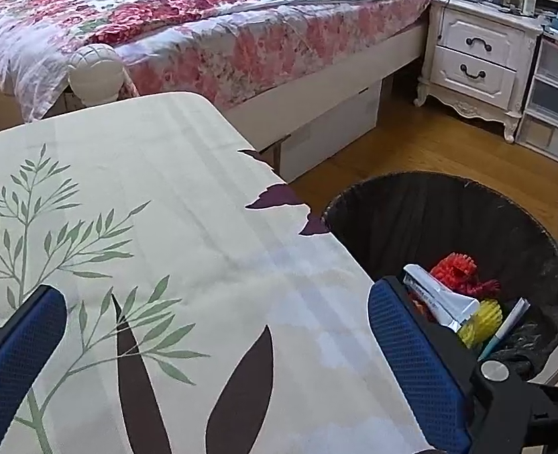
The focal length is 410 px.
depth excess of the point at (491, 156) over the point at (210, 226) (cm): 131.9
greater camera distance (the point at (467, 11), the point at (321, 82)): point at (467, 11)
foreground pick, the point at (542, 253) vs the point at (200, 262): point at (200, 262)
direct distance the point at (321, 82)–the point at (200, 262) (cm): 102.9
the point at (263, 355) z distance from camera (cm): 21.1
